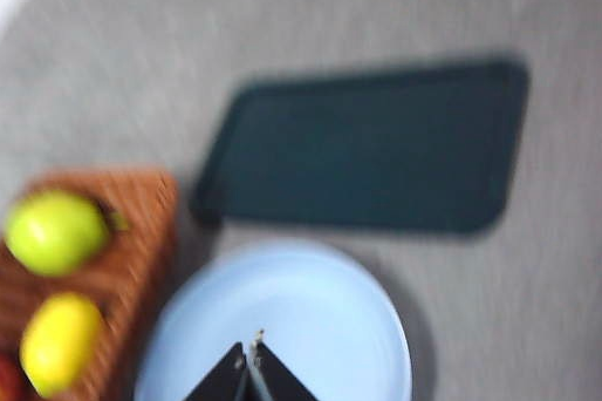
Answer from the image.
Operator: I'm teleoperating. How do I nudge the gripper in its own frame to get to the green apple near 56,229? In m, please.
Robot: 0.165 m to the left; 0.072 m down; 0.326 m forward.
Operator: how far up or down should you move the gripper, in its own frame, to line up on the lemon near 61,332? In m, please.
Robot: 0.132 m down.
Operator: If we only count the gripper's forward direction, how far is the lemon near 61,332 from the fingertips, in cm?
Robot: Approx. 25.6 cm.
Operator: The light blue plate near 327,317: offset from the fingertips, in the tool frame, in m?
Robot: 0.055 m to the right; 0.106 m down; 0.230 m forward.
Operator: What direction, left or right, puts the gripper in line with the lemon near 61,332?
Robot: Left.
